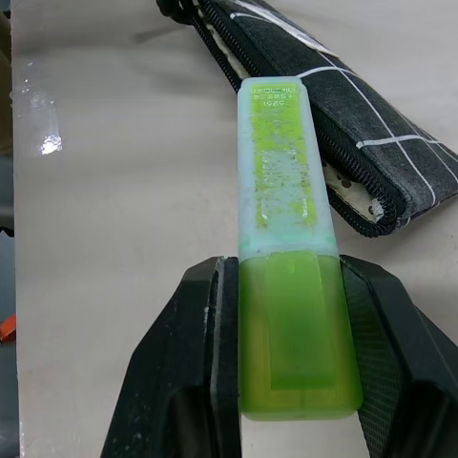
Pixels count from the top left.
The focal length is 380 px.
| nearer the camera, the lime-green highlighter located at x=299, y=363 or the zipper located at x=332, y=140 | lime-green highlighter |
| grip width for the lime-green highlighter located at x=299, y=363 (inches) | 1 |
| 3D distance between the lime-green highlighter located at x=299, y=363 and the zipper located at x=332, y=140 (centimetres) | 10 |
